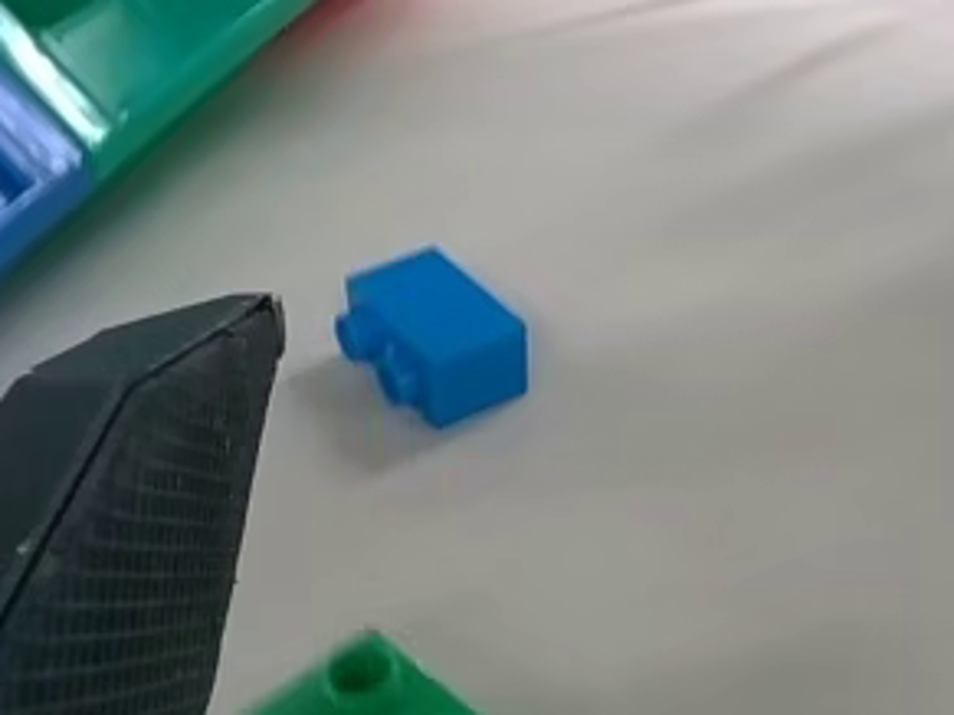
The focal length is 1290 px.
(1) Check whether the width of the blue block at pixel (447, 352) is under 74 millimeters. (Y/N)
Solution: Y
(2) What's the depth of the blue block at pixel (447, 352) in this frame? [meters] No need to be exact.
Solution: 0.22
